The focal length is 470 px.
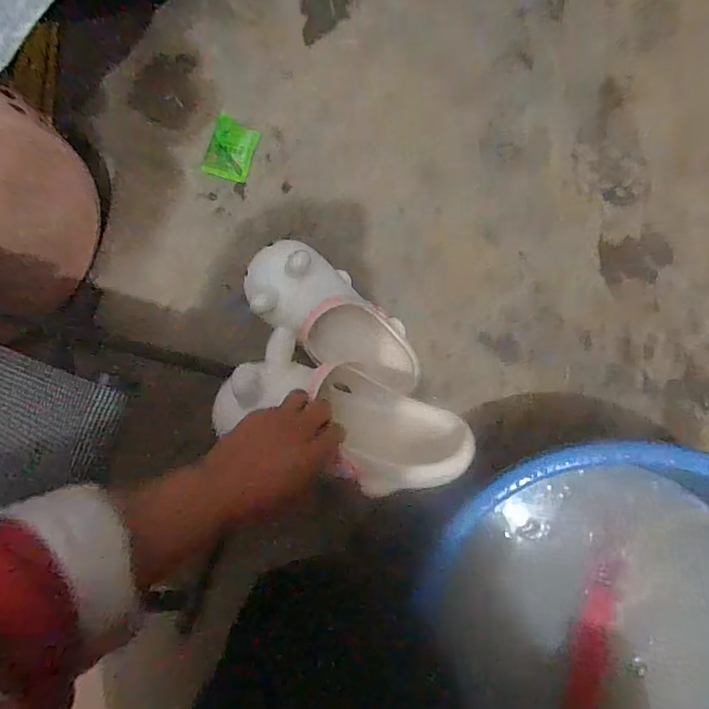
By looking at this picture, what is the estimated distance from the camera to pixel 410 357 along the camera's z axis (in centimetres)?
53.0

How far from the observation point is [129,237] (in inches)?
23.03

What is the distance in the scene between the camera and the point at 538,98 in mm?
525

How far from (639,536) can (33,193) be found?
708mm

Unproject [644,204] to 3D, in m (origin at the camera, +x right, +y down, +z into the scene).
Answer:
(0.320, -0.165, 0.518)

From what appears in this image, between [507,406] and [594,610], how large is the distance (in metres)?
0.220

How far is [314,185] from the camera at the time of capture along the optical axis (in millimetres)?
571

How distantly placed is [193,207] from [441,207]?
0.303 meters

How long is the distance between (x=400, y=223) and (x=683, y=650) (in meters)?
0.529

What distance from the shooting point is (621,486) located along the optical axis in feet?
1.558

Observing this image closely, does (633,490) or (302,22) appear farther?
(302,22)

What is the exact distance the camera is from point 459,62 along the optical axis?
1.720ft

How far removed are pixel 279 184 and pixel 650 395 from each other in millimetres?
485

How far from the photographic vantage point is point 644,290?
0.513 meters

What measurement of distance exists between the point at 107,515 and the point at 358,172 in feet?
1.524

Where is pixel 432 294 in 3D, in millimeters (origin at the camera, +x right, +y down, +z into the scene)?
(92, -70, 555)

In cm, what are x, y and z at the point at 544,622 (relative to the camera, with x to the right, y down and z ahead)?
(19.2, 27.1, 47.5)

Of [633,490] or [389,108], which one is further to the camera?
[389,108]

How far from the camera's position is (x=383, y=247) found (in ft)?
1.848

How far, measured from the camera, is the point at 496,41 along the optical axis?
522mm

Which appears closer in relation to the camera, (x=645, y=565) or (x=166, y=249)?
(x=645, y=565)
